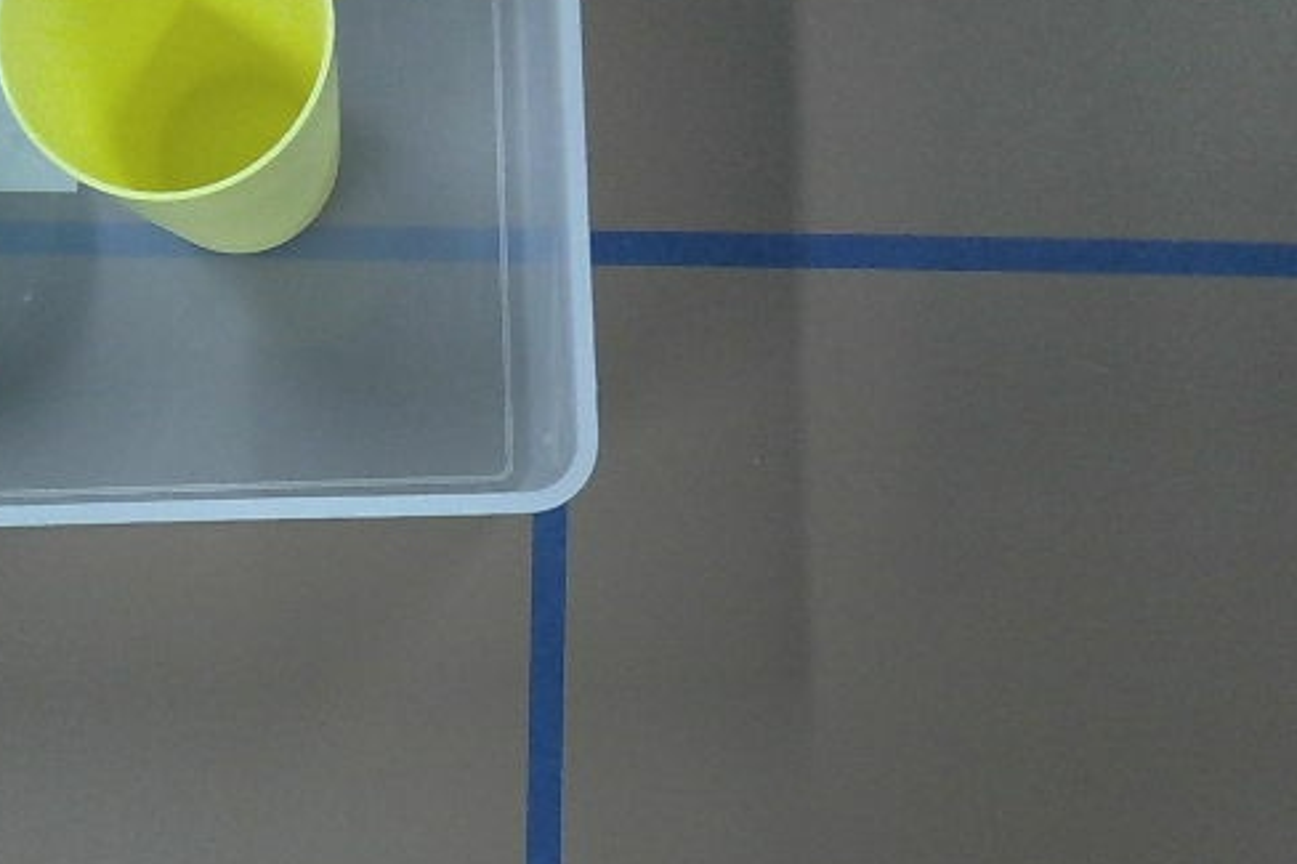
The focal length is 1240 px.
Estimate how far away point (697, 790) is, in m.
0.357
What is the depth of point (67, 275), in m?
0.358
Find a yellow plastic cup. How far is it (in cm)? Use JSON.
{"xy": [179, 81], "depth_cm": 34.6}
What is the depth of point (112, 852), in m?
0.358
